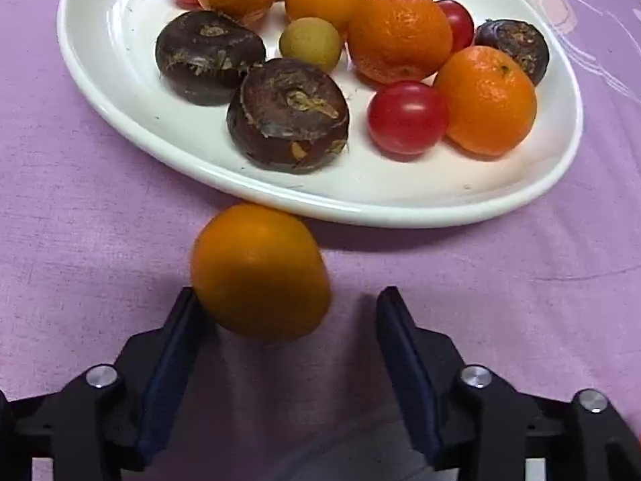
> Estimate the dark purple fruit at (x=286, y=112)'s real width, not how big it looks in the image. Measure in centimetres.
Around 3.9 centimeters across.
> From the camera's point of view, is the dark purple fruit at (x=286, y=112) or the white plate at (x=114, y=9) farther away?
It would be the white plate.
